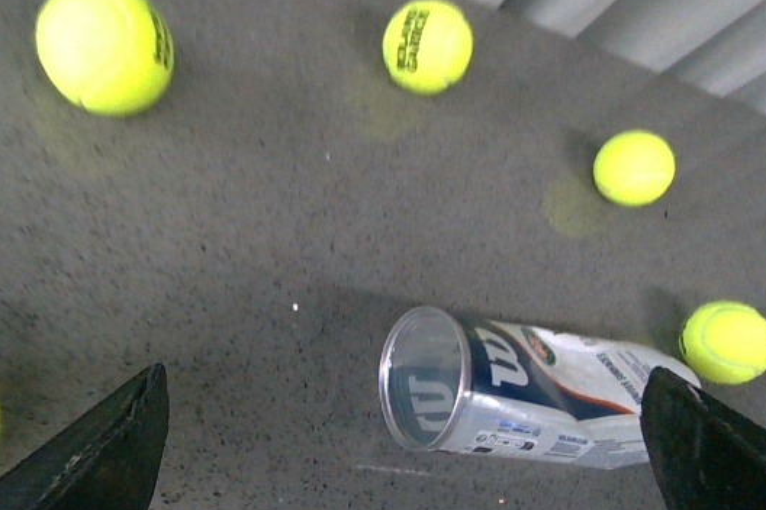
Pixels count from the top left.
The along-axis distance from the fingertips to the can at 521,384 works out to 151 mm.
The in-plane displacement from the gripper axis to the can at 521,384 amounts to 82 mm right and 132 mm down.
